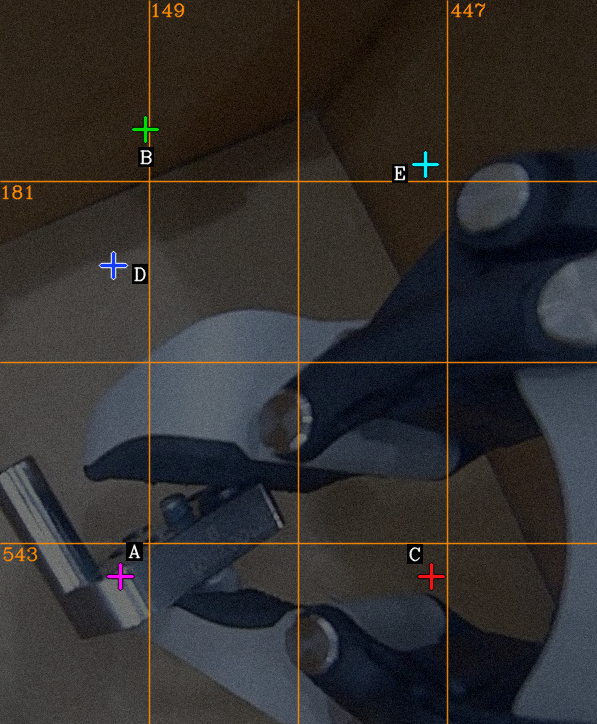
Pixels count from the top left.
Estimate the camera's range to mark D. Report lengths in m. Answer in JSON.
{"answer_m": 0.210}

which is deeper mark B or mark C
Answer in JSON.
{"answer": "mark C"}

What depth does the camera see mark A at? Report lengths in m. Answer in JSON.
{"answer_m": 0.099}

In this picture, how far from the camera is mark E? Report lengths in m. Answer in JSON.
{"answer_m": 0.237}

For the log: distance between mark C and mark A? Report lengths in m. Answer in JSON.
{"answer_m": 0.163}

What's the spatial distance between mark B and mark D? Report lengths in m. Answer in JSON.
{"answer_m": 0.041}

